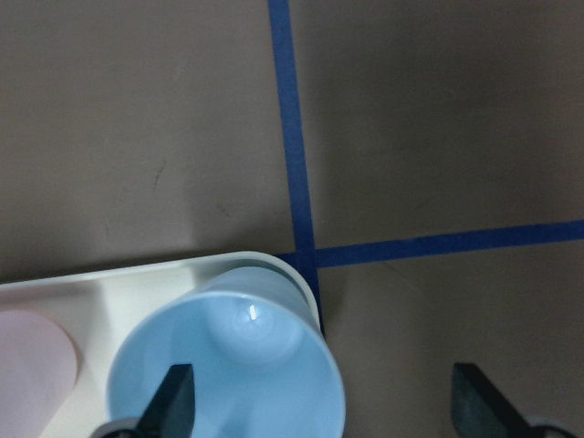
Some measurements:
Estimate how far from the lens the surface at <20, 185> is. [cm]
21.3
distance the surface at <147, 235> and the surface at <393, 202>
[cm]
12.6
how far is it the surface at <491, 72> to the surface at <226, 156>
[cm]
13.5
How far is the surface at <376, 280> from the surface at <20, 185> (cm)?
18.6
Give me the depth of the surface at <393, 202>. [cm]
21.2
